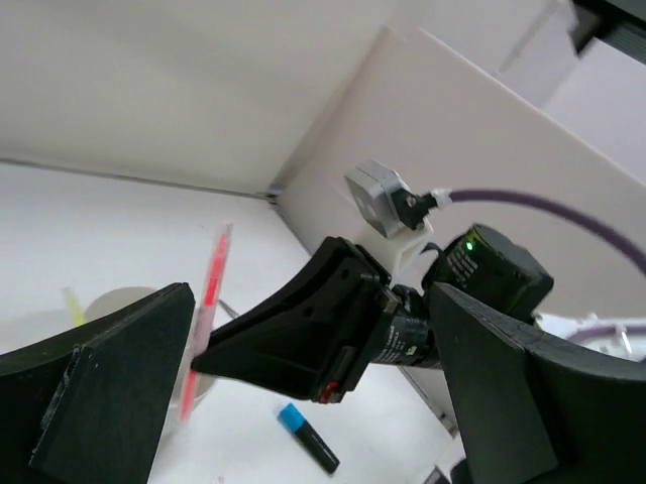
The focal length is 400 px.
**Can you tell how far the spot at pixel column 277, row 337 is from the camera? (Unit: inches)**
9.6 inches

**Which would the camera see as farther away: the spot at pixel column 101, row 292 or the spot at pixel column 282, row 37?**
the spot at pixel column 282, row 37

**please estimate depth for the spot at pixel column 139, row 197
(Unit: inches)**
27.8 inches

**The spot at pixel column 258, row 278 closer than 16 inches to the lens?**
no

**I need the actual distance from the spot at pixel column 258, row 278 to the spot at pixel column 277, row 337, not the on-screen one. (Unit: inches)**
20.2 inches

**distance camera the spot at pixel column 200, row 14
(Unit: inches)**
23.6 inches

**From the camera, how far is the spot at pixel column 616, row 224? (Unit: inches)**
26.2 inches

